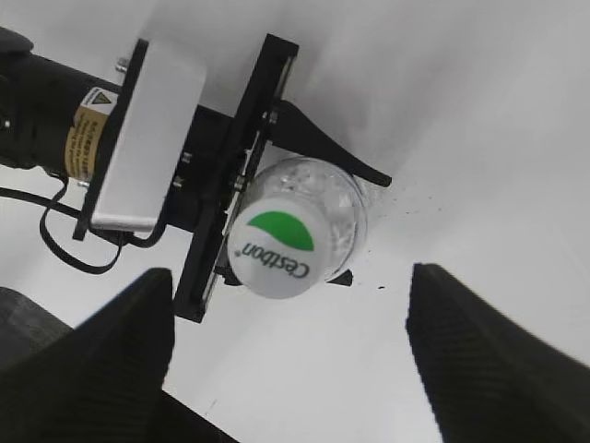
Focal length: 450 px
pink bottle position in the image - no pink bottle visible
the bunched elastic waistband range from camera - not in view
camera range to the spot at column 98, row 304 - 35 cm
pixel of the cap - column 273, row 250
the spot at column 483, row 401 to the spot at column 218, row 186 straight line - 16 cm
